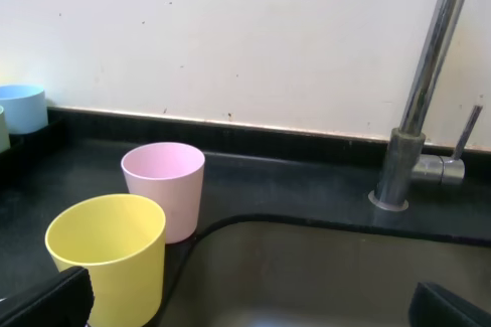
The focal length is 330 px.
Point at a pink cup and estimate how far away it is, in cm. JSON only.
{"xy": [162, 166], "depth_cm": 34.5}
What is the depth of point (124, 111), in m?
0.531
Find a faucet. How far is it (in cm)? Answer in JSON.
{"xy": [410, 166], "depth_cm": 38.2}
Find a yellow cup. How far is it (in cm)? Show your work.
Pixel: (106, 236)
Edge pixels: (88, 200), (153, 315)
Apparent size = sqrt((153 - 88)^2 + (315 - 200)^2) = 132 px
True size ≈ 10.1 cm
Distance = focal length * true size / apparent size = 330 * 10.1 / 132 = 25.2 cm
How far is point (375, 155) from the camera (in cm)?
49.3
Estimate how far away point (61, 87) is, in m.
0.525
